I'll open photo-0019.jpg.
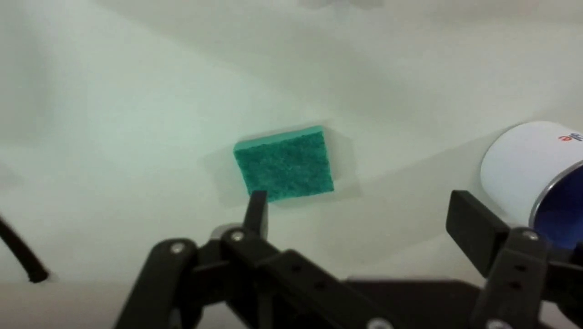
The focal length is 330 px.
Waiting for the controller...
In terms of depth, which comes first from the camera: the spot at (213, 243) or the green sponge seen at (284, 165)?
the spot at (213, 243)

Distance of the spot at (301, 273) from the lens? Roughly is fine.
around 4 in

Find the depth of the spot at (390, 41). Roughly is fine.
around 11 in

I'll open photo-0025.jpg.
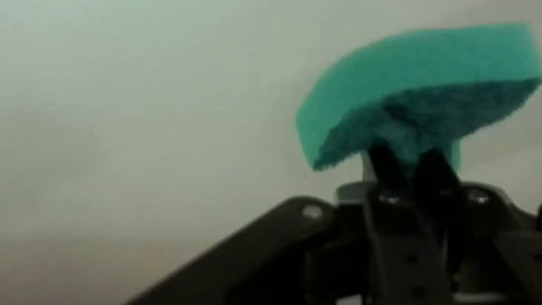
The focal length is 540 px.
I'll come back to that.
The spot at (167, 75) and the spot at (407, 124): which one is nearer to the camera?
the spot at (407, 124)

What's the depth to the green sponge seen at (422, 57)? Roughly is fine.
around 5 in

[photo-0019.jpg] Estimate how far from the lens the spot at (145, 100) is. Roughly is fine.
around 12 in

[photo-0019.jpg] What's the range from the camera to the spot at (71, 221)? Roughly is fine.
around 14 in

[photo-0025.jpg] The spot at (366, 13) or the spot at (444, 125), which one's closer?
the spot at (444, 125)

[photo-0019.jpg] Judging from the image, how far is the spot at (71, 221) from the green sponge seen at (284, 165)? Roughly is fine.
around 9 in

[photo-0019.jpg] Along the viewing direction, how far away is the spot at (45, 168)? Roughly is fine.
around 13 in

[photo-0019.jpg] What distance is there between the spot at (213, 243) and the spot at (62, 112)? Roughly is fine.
around 10 in

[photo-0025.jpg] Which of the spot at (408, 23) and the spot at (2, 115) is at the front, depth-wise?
the spot at (408, 23)

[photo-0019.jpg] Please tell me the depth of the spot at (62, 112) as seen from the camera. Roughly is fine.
around 12 in

